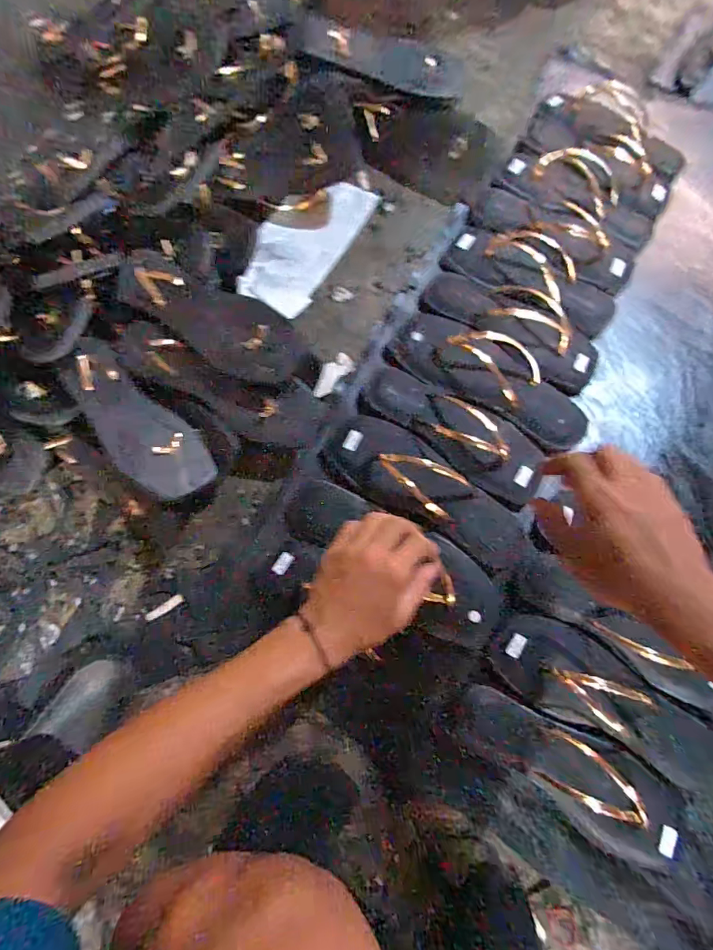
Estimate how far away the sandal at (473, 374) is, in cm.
58.5
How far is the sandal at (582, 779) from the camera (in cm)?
46.8
